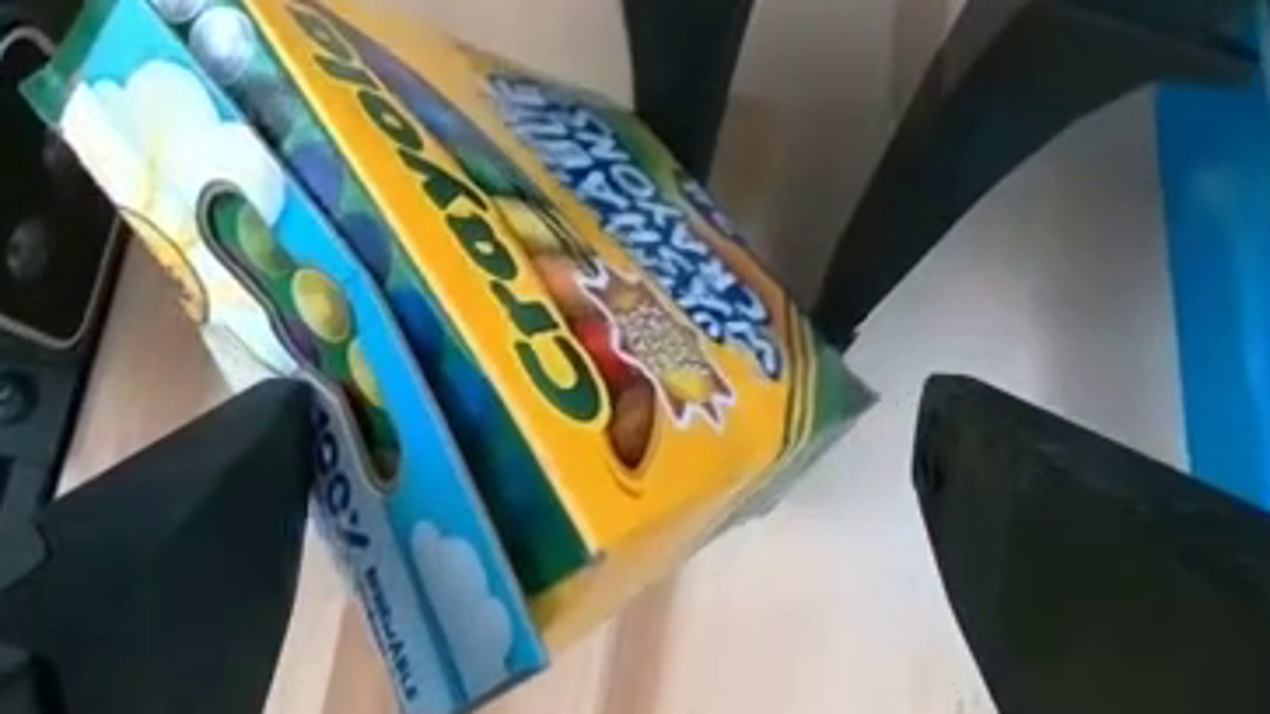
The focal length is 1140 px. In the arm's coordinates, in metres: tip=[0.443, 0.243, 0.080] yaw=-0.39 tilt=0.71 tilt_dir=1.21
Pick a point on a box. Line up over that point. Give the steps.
Box: pixel (446, 246)
Going straight down, the gripper lands at: (628, 422)
Error right in the picture ≈ -0.017 m
Error up in the picture ≈ 0.015 m
Picture right, in the arm's axes = (cos(yaw), sin(yaw)) = (cos(-0.39), sin(-0.39)) = (0.925, -0.380)
Picture up, in the arm's axes = (-sin(yaw), cos(yaw)) = (0.380, 0.925)
Move = error right × picture right + error up × picture up = -0.017 × (0.925, -0.380) + 0.015 × (0.380, 0.925) = (-0.010, 0.020) m
Goal = tip + move = (0.443, 0.243) + (-0.010, 0.020) = (0.433, 0.263) m
Length of the move = √((-0.010)² + 0.020²) = 0.022 m
Lined up before moving (within 0.02 m)? 0.022 ≥ 0.02, so no
